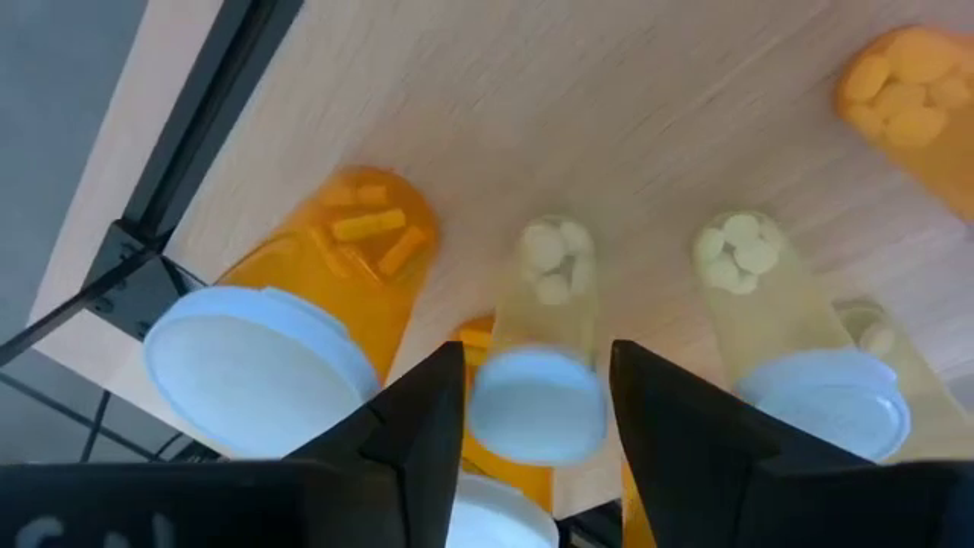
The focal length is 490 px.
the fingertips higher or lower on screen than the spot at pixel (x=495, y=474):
higher
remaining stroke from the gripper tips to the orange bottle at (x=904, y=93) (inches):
0.3
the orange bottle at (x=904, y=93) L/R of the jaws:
right
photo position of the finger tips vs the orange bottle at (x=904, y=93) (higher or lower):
lower
